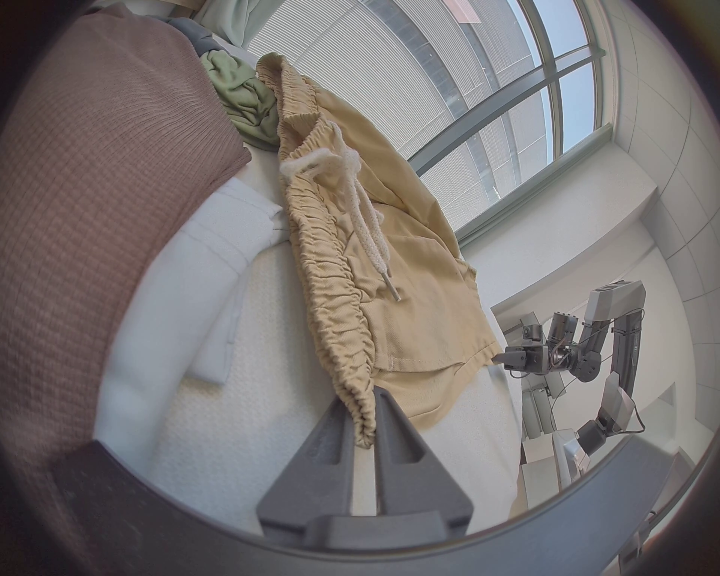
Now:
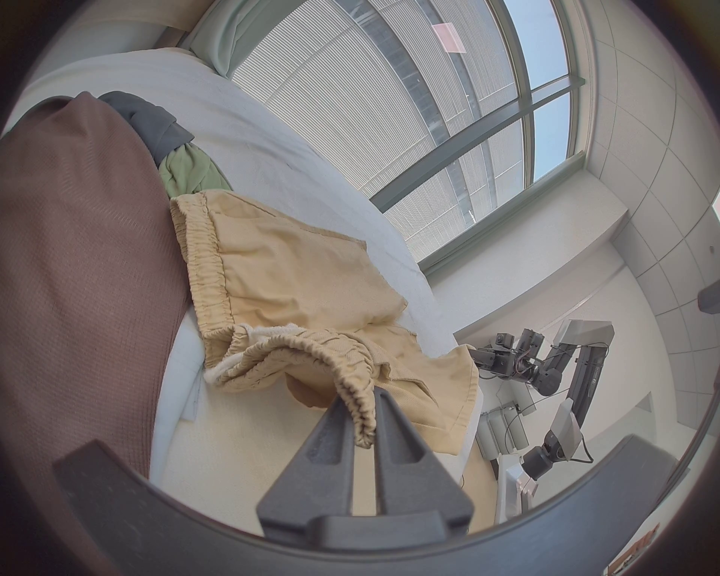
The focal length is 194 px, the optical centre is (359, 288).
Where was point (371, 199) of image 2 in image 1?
hidden
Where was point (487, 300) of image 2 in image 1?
[516, 280]
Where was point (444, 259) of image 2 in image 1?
[469, 239]
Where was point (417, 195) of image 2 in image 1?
[439, 172]
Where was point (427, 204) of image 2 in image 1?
[450, 182]
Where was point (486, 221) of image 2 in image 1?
[510, 197]
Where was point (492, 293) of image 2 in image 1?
[521, 272]
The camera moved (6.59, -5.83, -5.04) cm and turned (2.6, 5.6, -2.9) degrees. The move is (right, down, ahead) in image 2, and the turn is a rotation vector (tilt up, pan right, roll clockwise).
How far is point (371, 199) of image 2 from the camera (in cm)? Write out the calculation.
Same point in image 1: hidden, so can't triangulate
Estimated depth ≈ 145.7 cm
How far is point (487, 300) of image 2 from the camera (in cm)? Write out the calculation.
Same point in image 1: (516, 280)
Lens distortion: too large to triangulate
Estimated depth ≈ 180.7 cm
